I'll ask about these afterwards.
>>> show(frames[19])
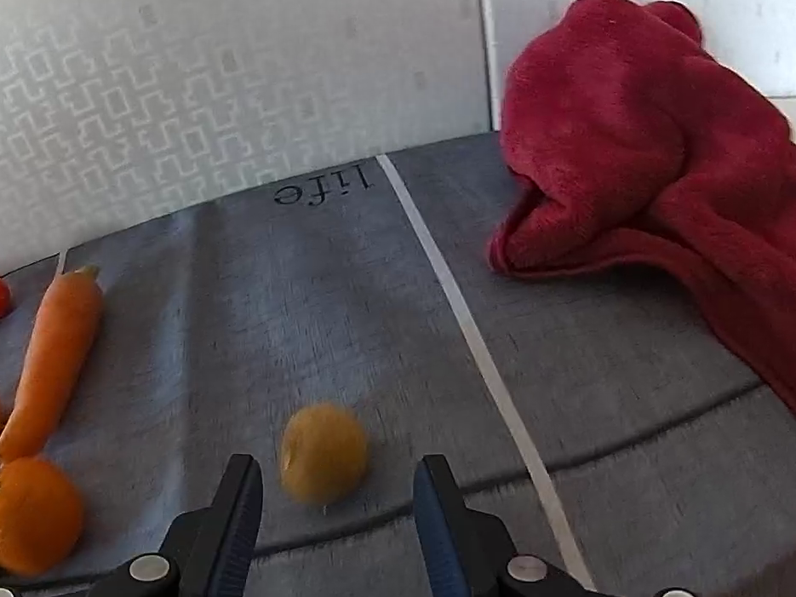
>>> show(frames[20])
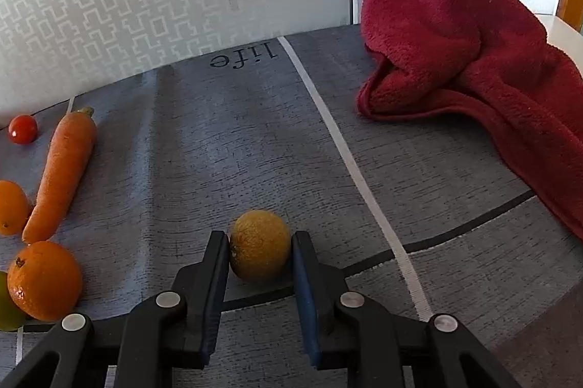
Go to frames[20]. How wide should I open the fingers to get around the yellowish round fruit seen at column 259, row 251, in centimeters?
2.2 centimetres

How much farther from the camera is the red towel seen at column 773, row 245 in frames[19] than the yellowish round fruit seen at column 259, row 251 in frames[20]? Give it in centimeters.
3.5 centimetres

